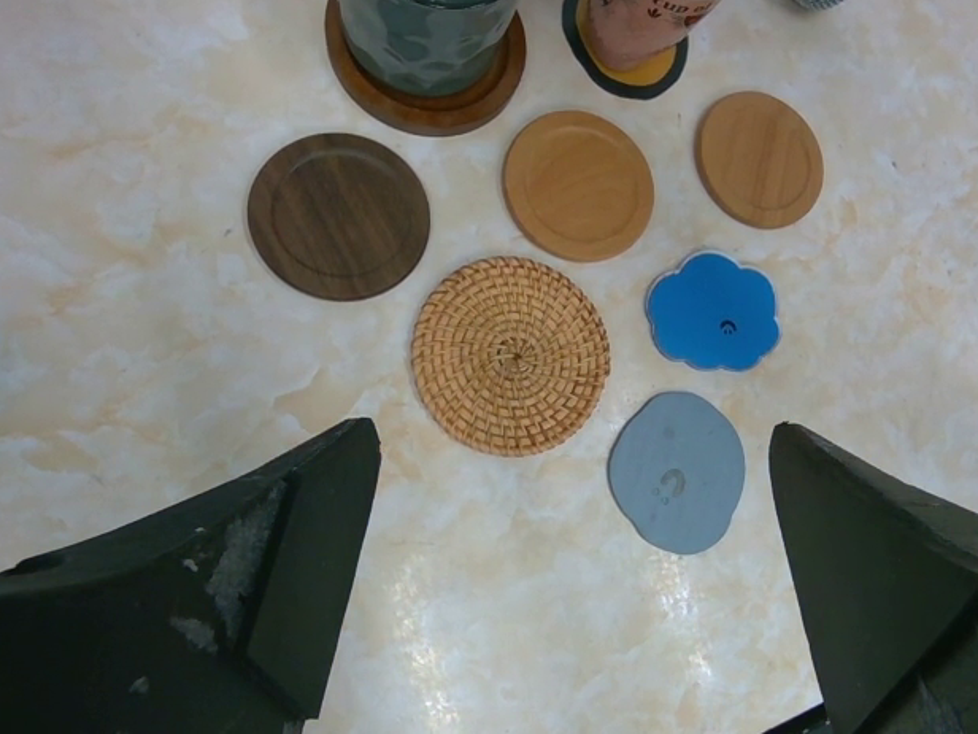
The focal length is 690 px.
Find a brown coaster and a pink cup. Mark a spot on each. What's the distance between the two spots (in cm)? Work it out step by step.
Brown coaster: at (340, 213), depth ≈ 35.3 cm
Pink cup: at (648, 7), depth ≈ 34.4 cm
Offset across the image ≈ 18.8 cm
Depth offset = 35.3 - 34.4 = 0.9 cm
Total distance = √(offset across the image² + depth offset²) = √(18.8² + 0.9²) = 18.8 cm
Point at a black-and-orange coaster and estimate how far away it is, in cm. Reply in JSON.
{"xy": [639, 83], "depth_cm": 42.0}
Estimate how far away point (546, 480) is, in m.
0.37
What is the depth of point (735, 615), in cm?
38.8
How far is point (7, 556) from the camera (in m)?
0.29
